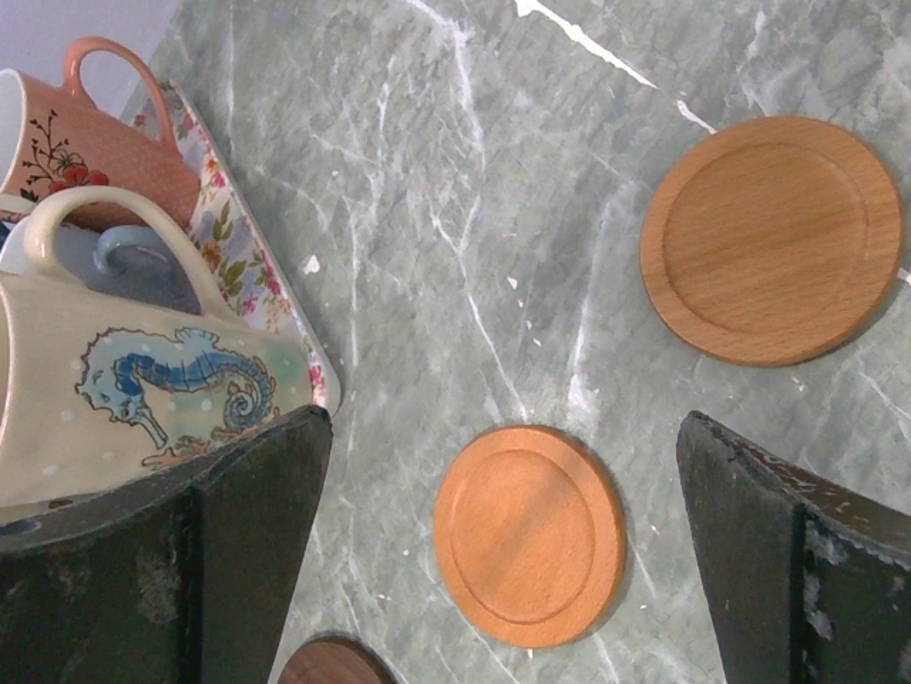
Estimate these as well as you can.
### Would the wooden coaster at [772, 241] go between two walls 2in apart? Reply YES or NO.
NO

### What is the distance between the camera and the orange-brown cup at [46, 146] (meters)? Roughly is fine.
0.32m or so.

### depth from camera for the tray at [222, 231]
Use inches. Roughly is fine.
About 15in.

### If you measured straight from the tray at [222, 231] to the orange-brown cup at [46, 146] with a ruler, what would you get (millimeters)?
I get 97mm.

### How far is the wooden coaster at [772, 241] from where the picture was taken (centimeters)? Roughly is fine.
Around 22cm.

